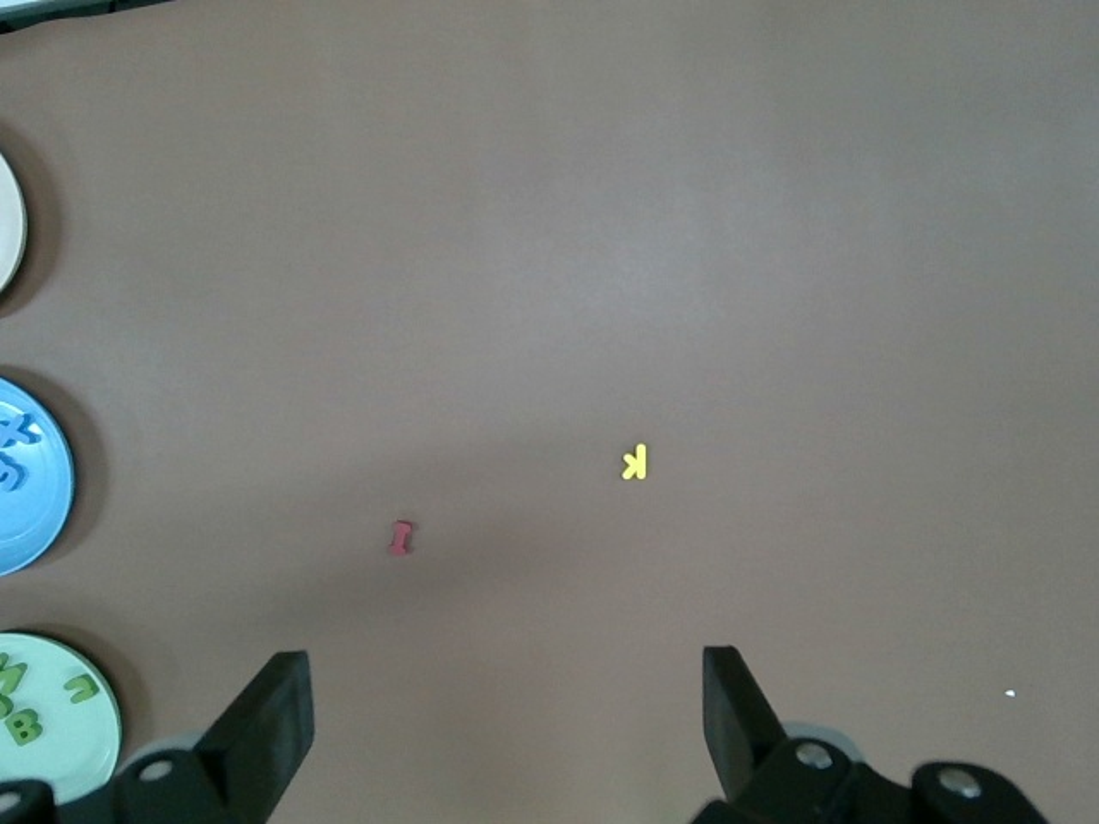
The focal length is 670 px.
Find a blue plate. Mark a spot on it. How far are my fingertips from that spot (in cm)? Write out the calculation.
Where the fingertips would meet: at (510, 656), depth ~ 16.4 cm
Blue plate: at (36, 459), depth ~ 61.8 cm
Forward = object depth - fingertip depth = 61.8 - 16.4 = 45.4 cm
Right of the fingertips ~ -47.5 cm
Down from the fingertips ~ -1.8 cm
Distance = sqrt(forward**2 + right**2 + down**2) = sqrt(45.4**2 + (-47.5)**2 + (-1.8)**2) = 65.7 cm
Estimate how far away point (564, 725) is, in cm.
66.5
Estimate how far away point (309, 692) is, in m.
0.155
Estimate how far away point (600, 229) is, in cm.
60.2
